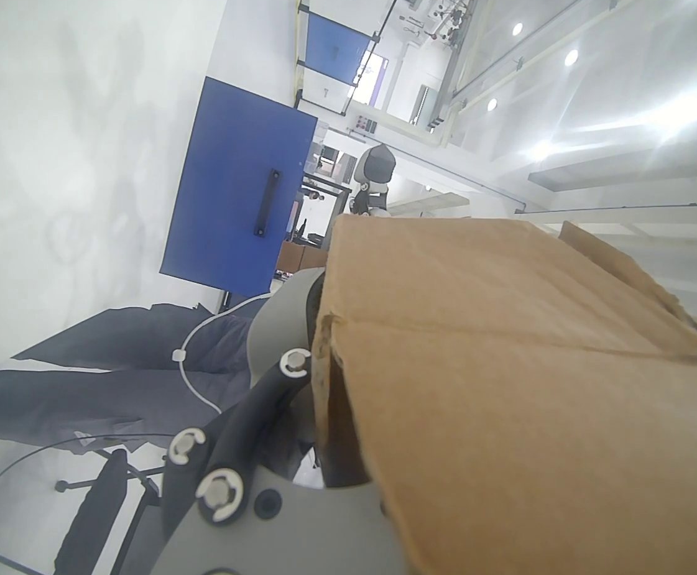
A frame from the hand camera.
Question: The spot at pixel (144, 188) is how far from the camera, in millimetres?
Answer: 379 millimetres.

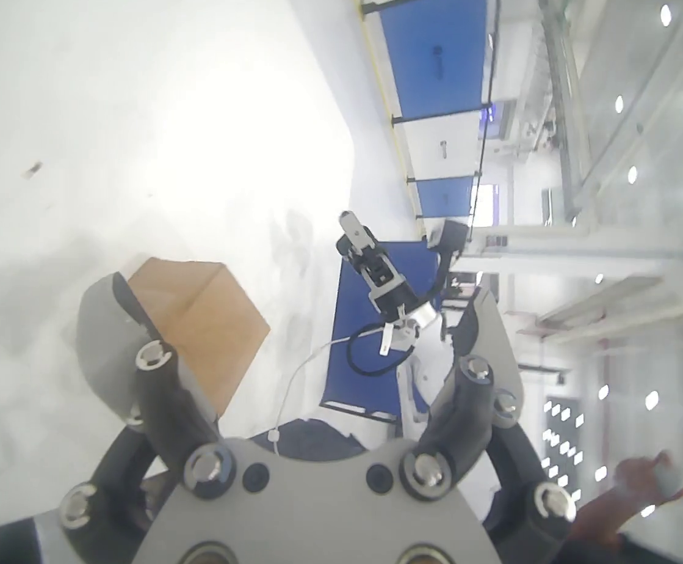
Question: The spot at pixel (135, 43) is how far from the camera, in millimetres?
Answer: 200 millimetres.

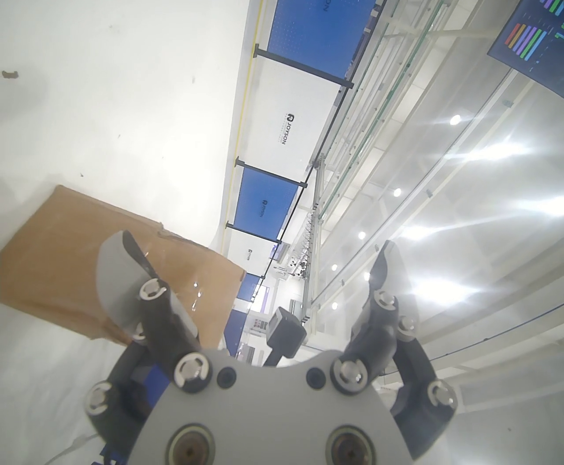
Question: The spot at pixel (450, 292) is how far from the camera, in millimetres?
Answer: 4389 millimetres.

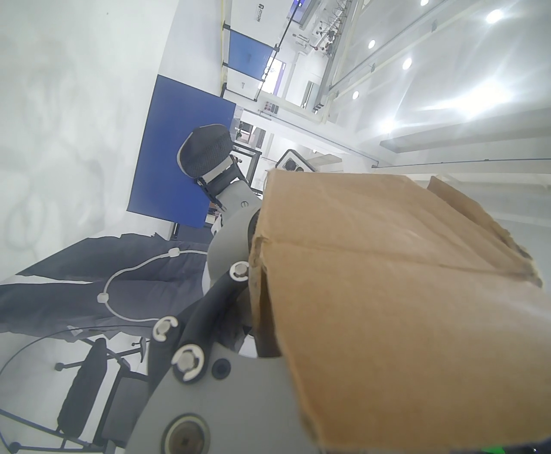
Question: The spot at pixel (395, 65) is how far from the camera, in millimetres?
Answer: 4475 millimetres.

